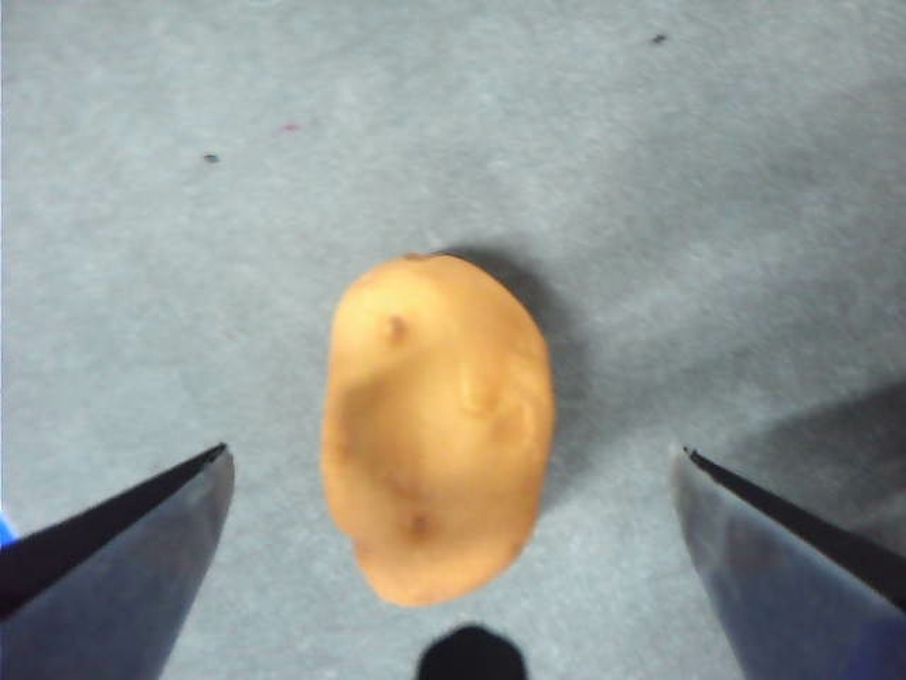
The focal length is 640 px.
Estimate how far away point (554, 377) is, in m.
0.20
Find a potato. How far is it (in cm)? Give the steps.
Position in the image: (439, 404)
Endpoints: (420, 604), (454, 259)
Size in pixels = √((454 − 420)² + (604 − 259)²) = 347 px
Real size ≈ 8.9 cm
Distance = focal length × real size / size in pixels = 640 × 8.9 / 347 = 16.4 cm
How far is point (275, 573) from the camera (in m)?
0.22
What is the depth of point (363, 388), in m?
0.16
